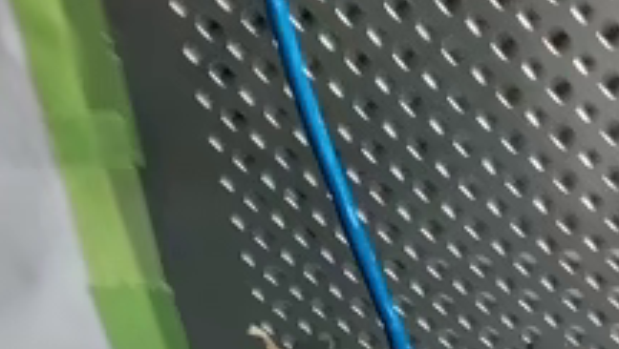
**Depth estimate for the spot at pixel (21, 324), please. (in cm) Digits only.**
48

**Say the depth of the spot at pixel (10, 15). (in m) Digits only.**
0.40

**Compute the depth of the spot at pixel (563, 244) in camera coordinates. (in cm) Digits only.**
37

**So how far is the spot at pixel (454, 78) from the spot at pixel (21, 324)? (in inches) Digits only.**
11

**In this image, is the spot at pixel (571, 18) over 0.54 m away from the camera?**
no

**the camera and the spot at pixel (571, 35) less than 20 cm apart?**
no

